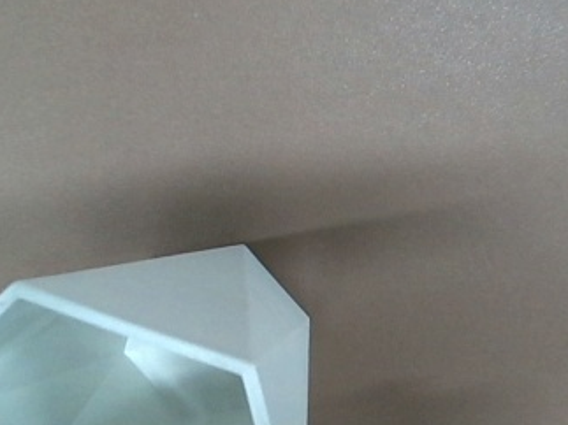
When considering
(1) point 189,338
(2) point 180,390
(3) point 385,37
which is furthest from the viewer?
(2) point 180,390

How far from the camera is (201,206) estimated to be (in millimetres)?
220

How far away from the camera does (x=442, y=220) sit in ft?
0.685

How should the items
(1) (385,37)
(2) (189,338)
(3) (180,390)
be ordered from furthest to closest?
(3) (180,390) → (1) (385,37) → (2) (189,338)

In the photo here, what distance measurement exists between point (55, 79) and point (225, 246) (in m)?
0.074

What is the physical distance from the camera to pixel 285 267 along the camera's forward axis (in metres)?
0.219

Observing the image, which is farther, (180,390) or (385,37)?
(180,390)

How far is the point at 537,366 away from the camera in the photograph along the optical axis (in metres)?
0.210

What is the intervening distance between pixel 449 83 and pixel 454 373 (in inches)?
3.63

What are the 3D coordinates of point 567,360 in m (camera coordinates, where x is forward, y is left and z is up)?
(0.208, -0.091, -0.048)

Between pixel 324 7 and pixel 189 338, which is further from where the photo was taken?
pixel 324 7

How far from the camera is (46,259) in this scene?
9.04 inches

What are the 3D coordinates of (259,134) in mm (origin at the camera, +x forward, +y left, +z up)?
(214, 7, 24)

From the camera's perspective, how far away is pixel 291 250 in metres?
0.218

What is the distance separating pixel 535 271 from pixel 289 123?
0.090 metres

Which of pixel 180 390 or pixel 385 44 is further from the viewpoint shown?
pixel 180 390

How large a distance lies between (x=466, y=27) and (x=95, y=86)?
116 mm

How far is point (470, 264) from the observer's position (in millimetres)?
209

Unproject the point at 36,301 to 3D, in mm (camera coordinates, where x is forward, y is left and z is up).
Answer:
(173, 60, -22)

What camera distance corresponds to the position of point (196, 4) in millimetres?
212

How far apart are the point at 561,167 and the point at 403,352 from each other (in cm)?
7.7

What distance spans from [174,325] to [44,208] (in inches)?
3.58

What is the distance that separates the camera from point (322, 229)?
0.215 m
